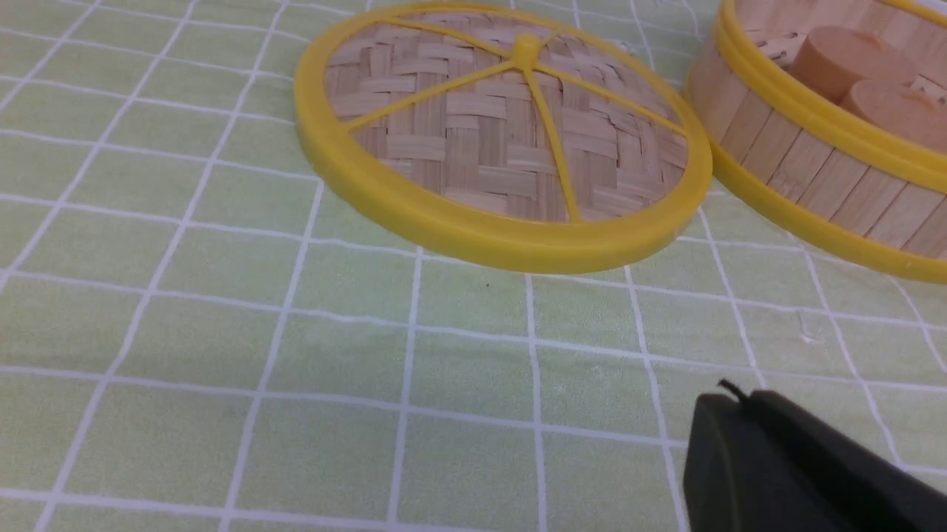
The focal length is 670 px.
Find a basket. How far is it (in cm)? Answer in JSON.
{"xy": [806, 167], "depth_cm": 33.3}
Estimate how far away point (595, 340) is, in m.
0.271
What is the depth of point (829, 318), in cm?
31.0
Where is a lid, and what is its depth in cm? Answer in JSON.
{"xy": [502, 133], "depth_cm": 31.0}
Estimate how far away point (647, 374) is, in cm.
26.4
